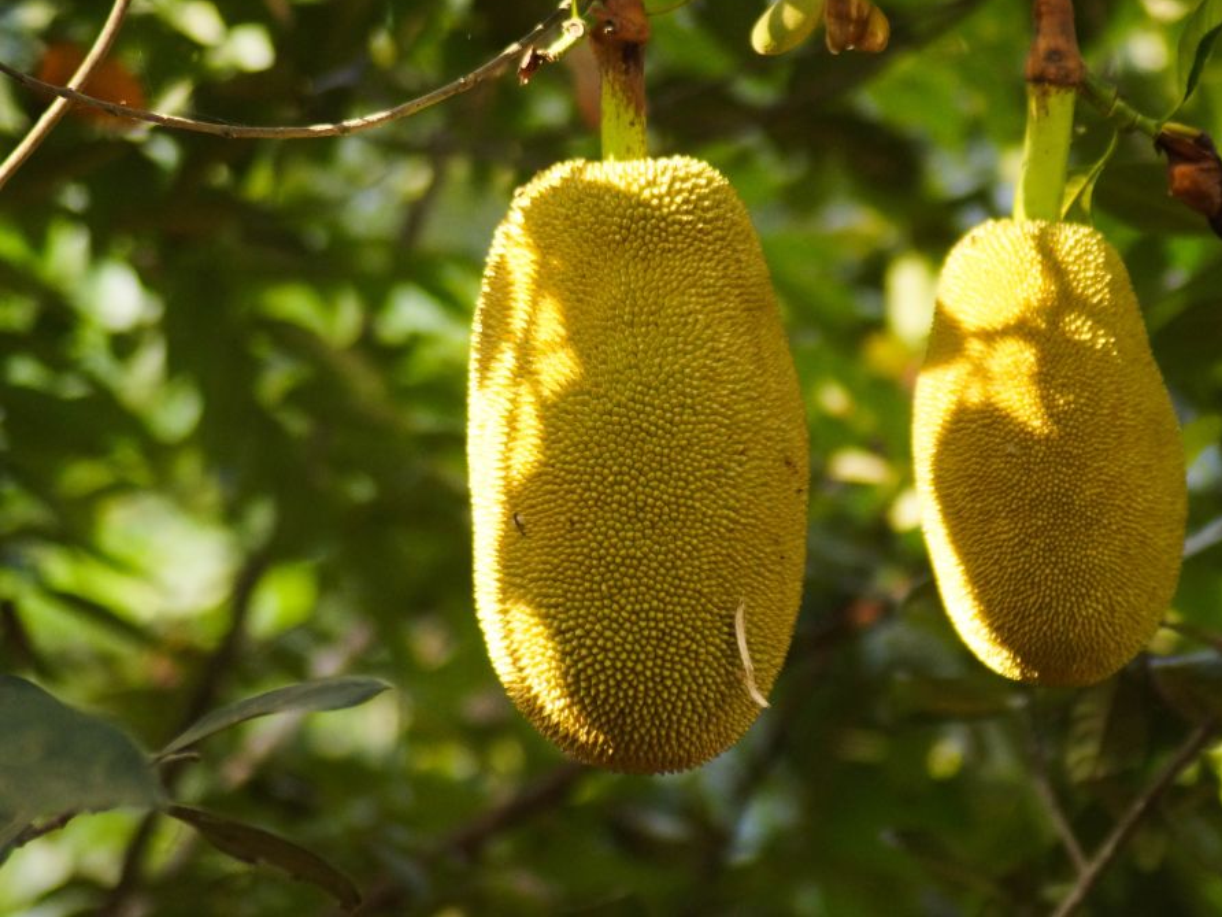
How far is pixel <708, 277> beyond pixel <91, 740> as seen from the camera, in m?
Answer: It's 0.20 metres deeper.
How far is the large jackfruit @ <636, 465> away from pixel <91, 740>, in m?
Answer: About 0.31 metres, straight-line.
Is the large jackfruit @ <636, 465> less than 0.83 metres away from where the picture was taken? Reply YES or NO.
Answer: NO
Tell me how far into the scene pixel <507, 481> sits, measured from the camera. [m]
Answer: Approximately 1.42 metres.
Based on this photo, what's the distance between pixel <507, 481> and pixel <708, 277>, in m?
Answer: Roughly 0.16 metres.
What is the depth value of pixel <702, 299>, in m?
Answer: That's 1.44 metres.
